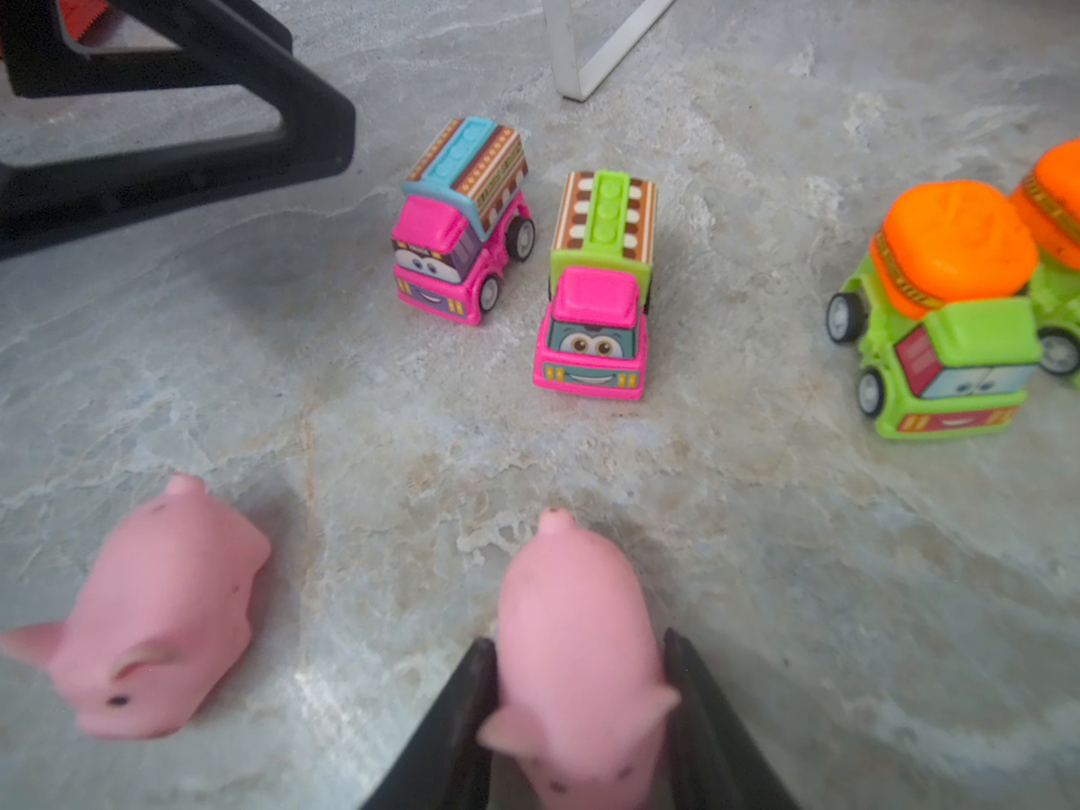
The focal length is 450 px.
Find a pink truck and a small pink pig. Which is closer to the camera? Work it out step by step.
Pink truck: at (462, 229), depth ≈ 12.6 cm
Small pink pig: at (152, 634), depth ≈ 8.9 cm
Comparison: 8.9 < 12.6
Answer: small pink pig
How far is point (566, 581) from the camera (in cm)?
8.7
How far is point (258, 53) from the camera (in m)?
0.089
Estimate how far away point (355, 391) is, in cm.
13.9
